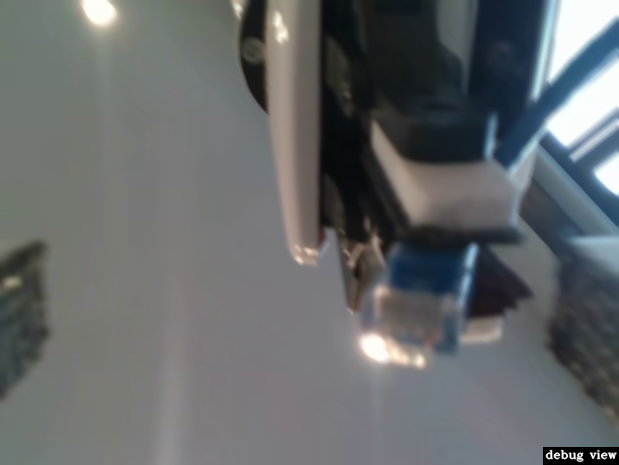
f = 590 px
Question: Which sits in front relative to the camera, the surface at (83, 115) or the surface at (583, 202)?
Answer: the surface at (83, 115)

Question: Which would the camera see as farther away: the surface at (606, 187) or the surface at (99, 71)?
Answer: the surface at (606, 187)

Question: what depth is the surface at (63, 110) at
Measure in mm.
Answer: 784 mm

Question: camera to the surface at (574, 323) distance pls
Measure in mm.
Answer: 98 mm

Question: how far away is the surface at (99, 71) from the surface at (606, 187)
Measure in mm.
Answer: 2278 mm

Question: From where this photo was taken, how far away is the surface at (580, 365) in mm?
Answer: 91 mm

